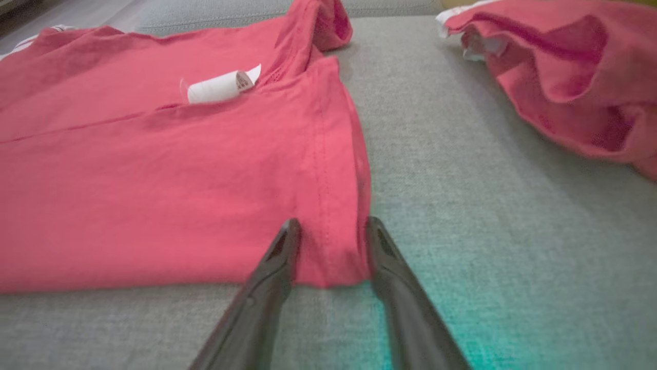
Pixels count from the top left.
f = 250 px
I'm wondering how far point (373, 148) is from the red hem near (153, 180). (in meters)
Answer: 0.106 m or so.
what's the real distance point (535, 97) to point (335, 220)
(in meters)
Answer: Around 0.100 m, point to point.
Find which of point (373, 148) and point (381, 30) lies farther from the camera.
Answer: Point (381, 30) is farther.
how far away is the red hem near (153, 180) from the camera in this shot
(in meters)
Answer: 0.116 m.
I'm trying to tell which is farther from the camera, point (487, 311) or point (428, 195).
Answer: Point (428, 195) is the more distant one.
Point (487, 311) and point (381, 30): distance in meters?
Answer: Roughly 0.236 m in a straight line.
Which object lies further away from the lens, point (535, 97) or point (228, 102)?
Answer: Point (228, 102) is the more distant one.
